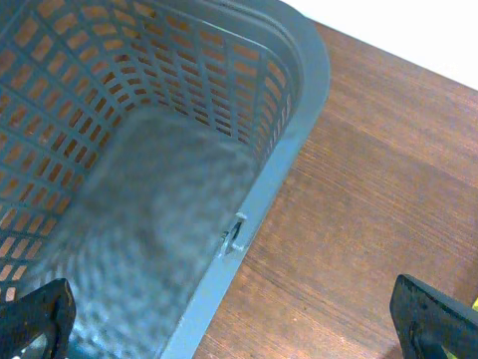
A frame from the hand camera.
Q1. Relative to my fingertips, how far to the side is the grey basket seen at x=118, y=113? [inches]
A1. Left 6.9 inches

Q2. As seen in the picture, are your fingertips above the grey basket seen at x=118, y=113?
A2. No

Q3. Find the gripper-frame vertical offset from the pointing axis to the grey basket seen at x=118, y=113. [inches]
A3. Down 1.9 inches

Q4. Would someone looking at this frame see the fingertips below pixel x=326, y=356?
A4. No

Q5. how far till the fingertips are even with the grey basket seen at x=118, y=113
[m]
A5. 0.402 meters

